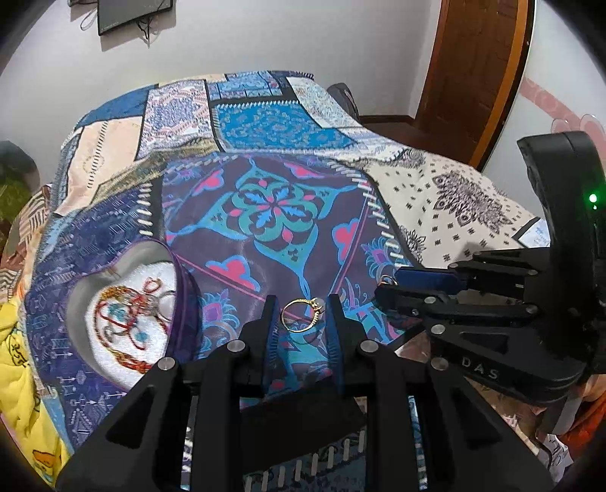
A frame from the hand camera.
1. nearer the camera? the patchwork spread near column 273, row 211 or the surface at column 113, row 284
It may not be in the frame, in which case answer missing.
surface at column 113, row 284
2. Need the farther of the surface at column 343, row 64 and the surface at column 417, row 265 from the camera.
surface at column 343, row 64
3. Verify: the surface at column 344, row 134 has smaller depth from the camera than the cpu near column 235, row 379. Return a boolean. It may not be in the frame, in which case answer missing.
missing
4. At what distance from the camera does the surface at column 247, row 314 appear? Give it in cm. Just the number.
14.7
5. Give a pixel on the purple heart-shaped box, and its distance along the optical axis in cm. It may not be in the frame, in which case answer missing.
column 125, row 310, 11.0 cm
